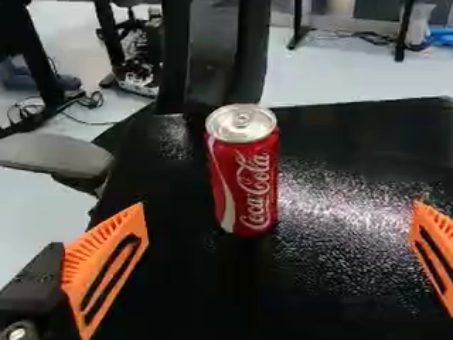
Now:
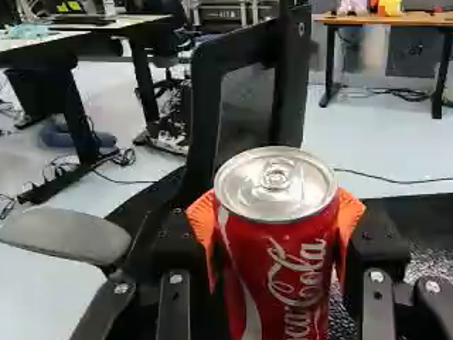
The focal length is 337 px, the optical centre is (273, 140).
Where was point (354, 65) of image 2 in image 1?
[322, 7]
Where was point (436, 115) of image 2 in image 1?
[398, 58]
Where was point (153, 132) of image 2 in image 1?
[120, 74]
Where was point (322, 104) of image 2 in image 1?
[289, 46]
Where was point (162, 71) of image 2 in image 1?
[124, 11]
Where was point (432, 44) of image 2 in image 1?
out of view
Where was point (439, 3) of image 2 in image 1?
out of view
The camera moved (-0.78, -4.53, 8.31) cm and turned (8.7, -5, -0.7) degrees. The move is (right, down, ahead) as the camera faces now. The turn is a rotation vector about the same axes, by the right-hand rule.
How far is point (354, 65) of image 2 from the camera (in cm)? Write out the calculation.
In image 1: (322, 7)
Lens distortion: small
With the camera's turn undone = (322, 7) rotated by (-8.7, 5, 0.7) degrees = (351, 62)
Shift in x = 351 - 354 = -3 px, too small to triangulate
Depth by eye ≈ 309.5 cm
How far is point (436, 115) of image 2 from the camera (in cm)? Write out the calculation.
In image 1: (398, 58)
Lens distortion: small
With the camera's turn undone = (398, 58) rotated by (-8.7, 5, 0.7) degrees = (430, 110)
Shift in x = 430 - 436 = -6 px, too small to triangulate
Depth by eye ≈ 258.2 cm
